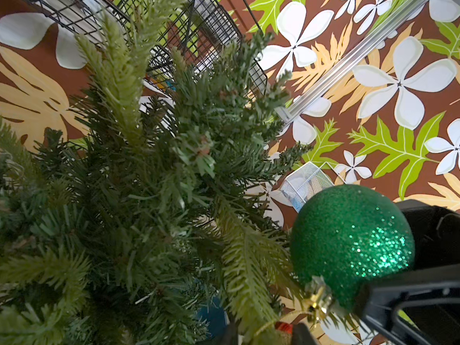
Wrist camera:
Operator: If you packed items into a bag while scanning the picture left to right, would the tree go in after the green bauble?
Robot: No
Operator: Suppose the tree is pushed on its left side, camera view. Does it slide toward the green bauble?
Robot: Yes
